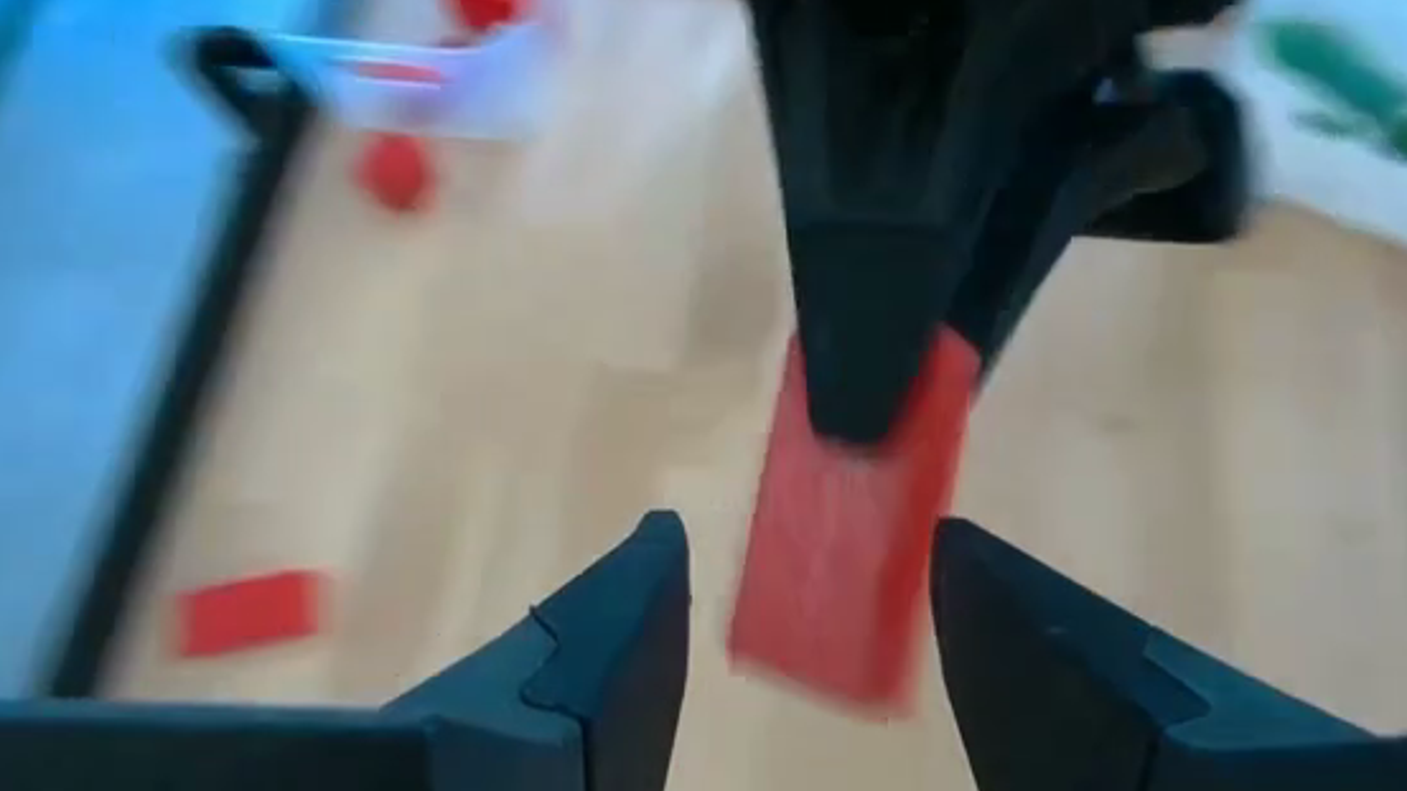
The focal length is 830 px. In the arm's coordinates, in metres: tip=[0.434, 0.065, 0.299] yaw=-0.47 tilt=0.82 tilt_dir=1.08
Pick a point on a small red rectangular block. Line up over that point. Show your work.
Small red rectangular block: pixel (853, 502)
Spot straight below the gripper: (749, 748)
Error right in the image ≈ 0.010 m
Error up in the image ≈ 0.014 m
Image right, in the arm's axes = (cos(yaw), sin(yaw)) = (cos(-0.47), sin(-0.47)) = (0.892, -0.453)
Image up, in the arm's axes = (-sin(yaw), cos(yaw)) = (0.453, 0.892)
Move = error right × image right + error up × image up = 0.010 × (0.892, -0.453) + 0.014 × (0.453, 0.892) = (0.015, 0.008) m
New position = tip + move = (0.434, 0.065) + (0.015, 0.008) = (0.449, 0.073) m
Length of the move = √(0.015² + 0.008²) = 0.017 m
Lined up to begin with (within 0.02 m)? 0.017 < 0.02, so yes
